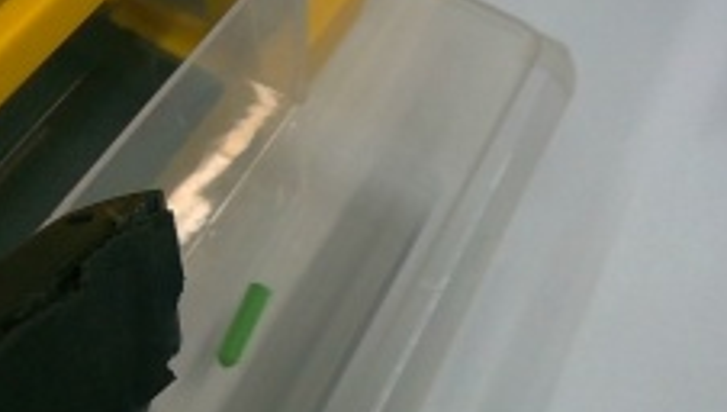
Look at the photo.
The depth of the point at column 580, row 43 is 30 centimetres.
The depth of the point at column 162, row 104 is 16 centimetres.
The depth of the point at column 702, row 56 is 30 centimetres.
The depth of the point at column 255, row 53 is 19 centimetres.
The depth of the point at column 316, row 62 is 22 centimetres.
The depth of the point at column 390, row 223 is 25 centimetres.
